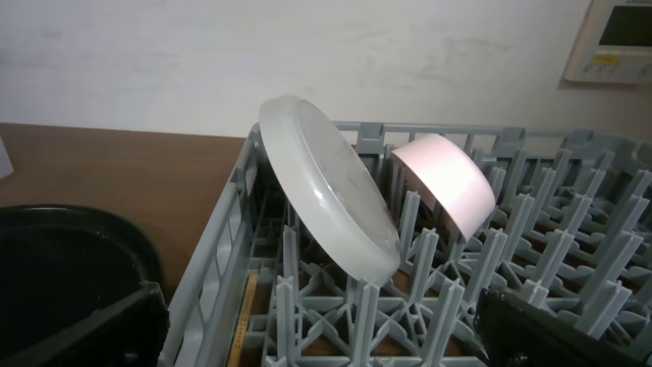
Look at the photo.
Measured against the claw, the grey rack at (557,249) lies right.
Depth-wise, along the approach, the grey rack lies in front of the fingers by 15 cm.
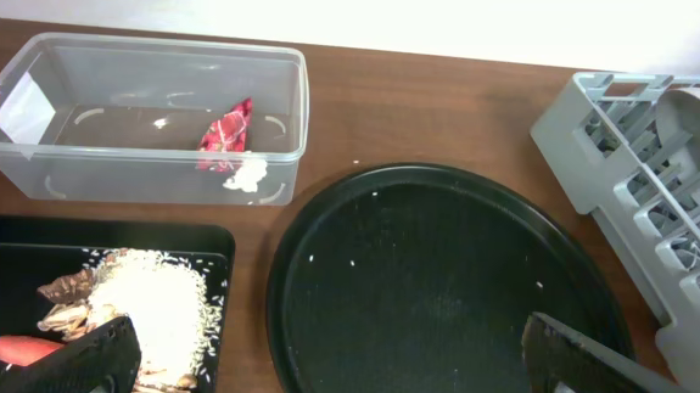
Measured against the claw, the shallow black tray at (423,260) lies right.
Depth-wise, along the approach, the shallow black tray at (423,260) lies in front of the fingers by 30 cm.
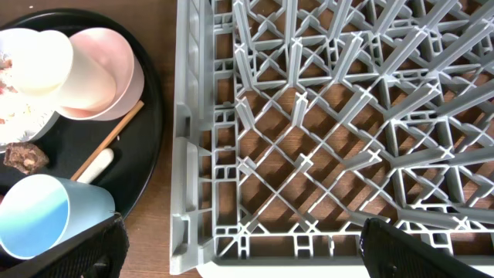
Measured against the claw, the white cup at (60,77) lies left.
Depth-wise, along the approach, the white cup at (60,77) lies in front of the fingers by 19 cm.
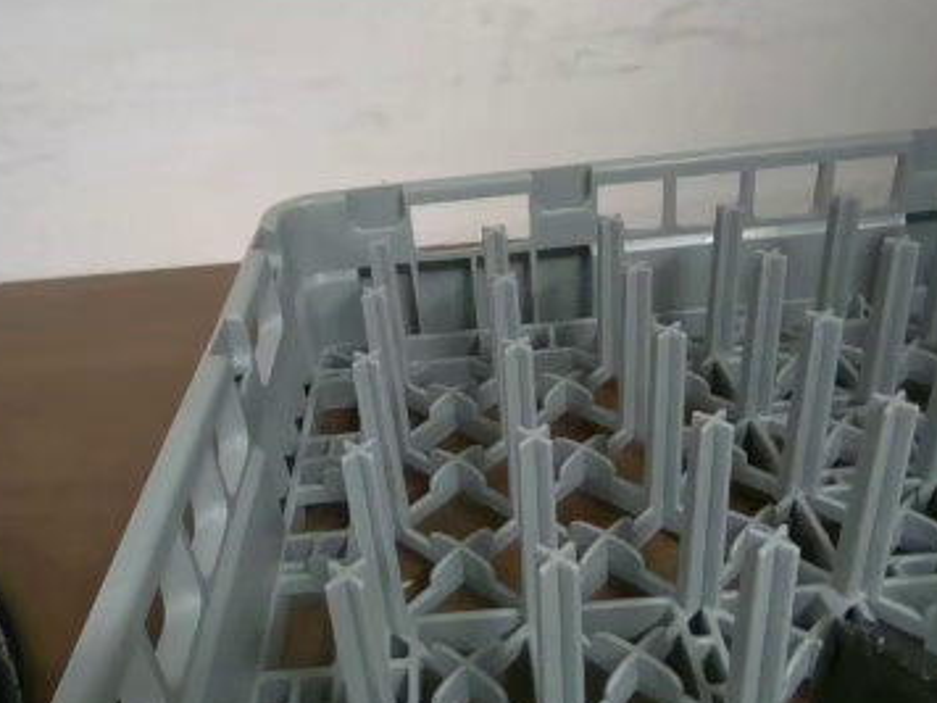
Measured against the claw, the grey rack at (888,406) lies right.
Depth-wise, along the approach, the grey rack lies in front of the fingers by 15 cm.
